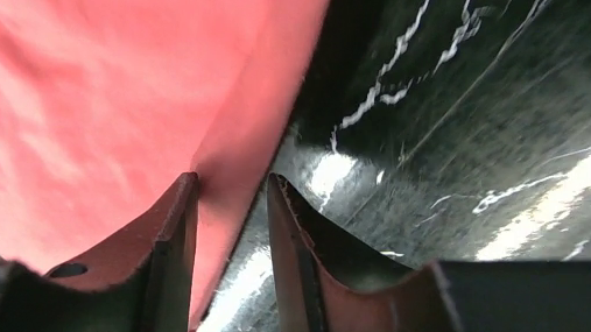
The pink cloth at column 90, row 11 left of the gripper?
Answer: Yes
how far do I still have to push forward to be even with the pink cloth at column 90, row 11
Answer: 1.8 in
